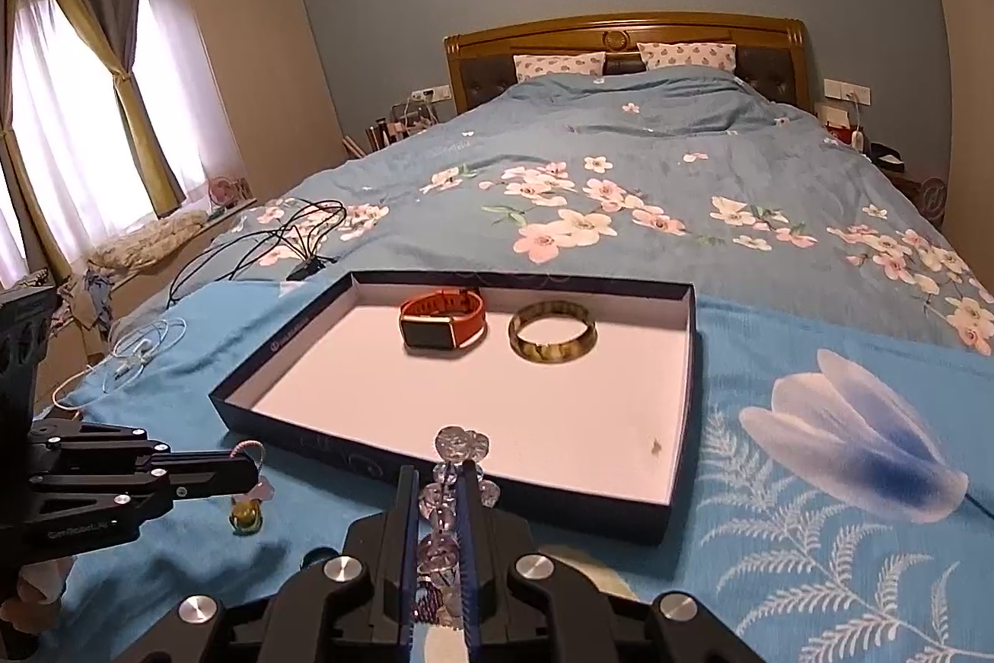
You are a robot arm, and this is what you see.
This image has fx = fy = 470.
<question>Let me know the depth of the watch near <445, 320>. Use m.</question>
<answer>0.326 metres</answer>
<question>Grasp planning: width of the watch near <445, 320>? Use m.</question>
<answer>0.063 metres</answer>
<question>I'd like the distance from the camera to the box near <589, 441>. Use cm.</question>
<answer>24.1 centimetres</answer>
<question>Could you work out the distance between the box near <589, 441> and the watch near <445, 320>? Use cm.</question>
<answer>13.4 centimetres</answer>
